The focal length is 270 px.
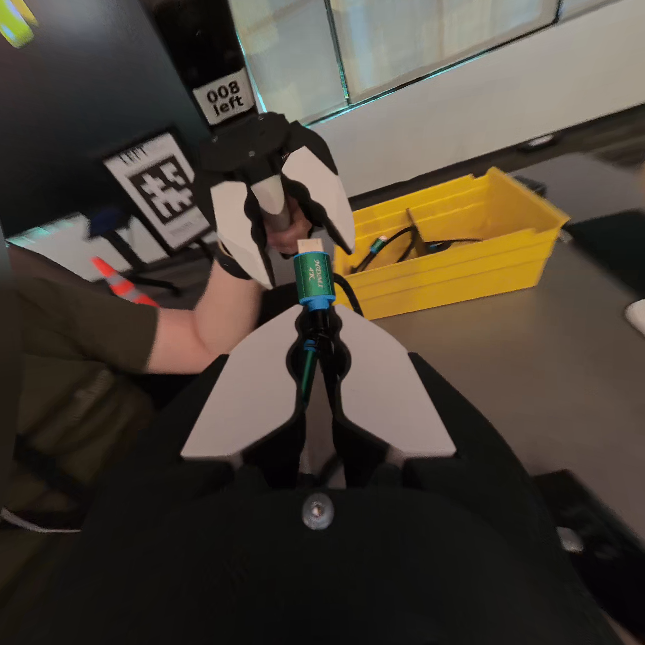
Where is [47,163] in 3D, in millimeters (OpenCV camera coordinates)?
(-1367, -791, 1344)

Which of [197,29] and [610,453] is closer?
[197,29]

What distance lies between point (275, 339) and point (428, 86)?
2.958 meters

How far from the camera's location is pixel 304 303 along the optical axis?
0.460 ft

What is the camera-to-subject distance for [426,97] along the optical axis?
7.317 feet

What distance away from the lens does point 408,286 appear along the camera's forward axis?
0.382 meters

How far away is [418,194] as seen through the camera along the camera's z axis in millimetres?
486

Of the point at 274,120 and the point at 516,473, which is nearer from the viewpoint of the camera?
the point at 516,473

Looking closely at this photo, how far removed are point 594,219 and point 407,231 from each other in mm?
286

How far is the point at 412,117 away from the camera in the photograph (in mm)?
2325

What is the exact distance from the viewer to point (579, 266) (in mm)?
381

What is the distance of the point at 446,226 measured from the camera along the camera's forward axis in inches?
20.31

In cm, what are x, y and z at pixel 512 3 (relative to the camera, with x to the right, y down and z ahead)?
(134.9, -226.3, 192.2)

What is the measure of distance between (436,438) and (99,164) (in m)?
0.976

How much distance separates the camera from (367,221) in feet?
1.715

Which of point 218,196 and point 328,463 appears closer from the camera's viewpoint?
point 218,196

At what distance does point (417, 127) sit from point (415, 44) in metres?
0.528
